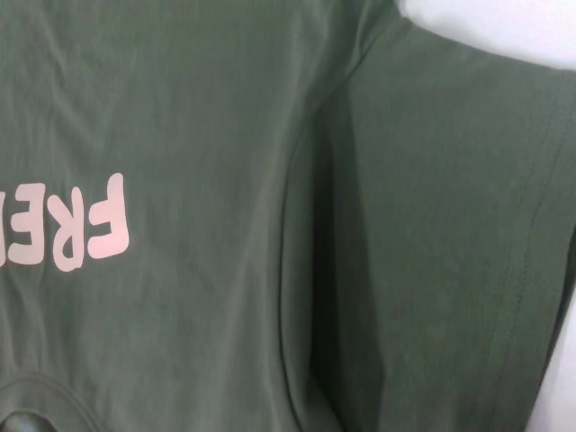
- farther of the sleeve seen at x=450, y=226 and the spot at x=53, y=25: spot at x=53, y=25
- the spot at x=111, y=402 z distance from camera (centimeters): 31
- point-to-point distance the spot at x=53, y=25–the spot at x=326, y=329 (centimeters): 29
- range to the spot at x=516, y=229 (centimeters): 20
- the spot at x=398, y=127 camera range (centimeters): 23
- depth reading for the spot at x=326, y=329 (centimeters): 24
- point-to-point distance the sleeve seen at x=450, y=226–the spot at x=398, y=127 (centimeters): 5
